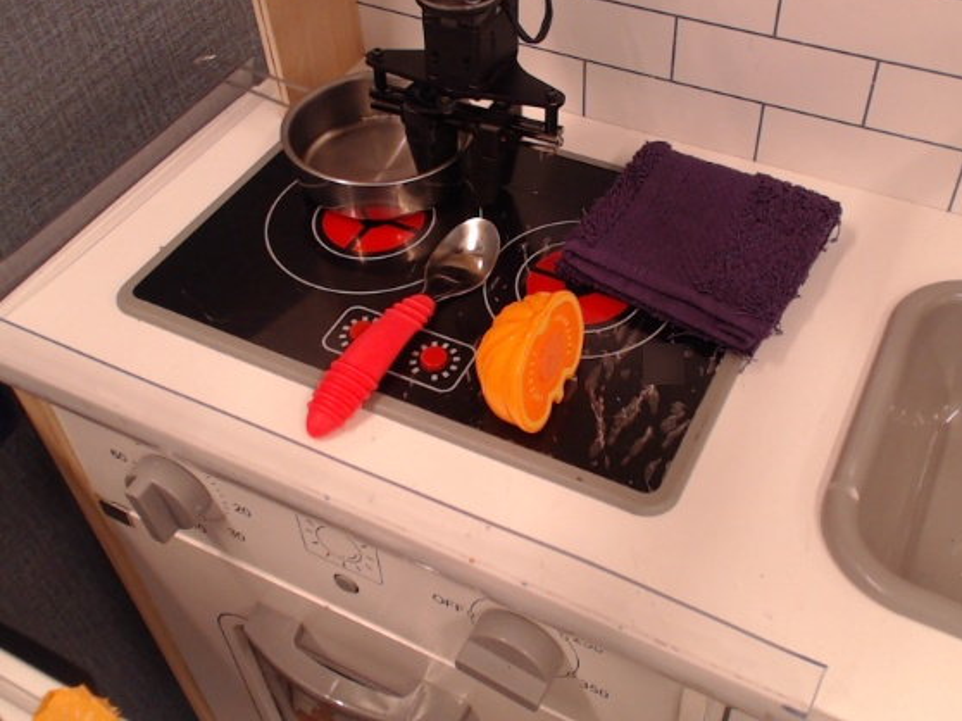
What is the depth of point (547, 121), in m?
0.496
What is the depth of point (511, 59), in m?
0.515
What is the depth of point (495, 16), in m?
0.486
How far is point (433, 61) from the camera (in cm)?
49.1
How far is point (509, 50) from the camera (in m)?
0.512
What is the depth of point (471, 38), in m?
0.475
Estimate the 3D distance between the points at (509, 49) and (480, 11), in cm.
4.9
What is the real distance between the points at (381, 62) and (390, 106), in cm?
2.4
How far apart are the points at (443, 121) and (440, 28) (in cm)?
5.4
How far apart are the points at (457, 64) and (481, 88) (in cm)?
1.6
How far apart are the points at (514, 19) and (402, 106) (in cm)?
7.1
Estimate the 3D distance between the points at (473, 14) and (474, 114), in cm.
5.7
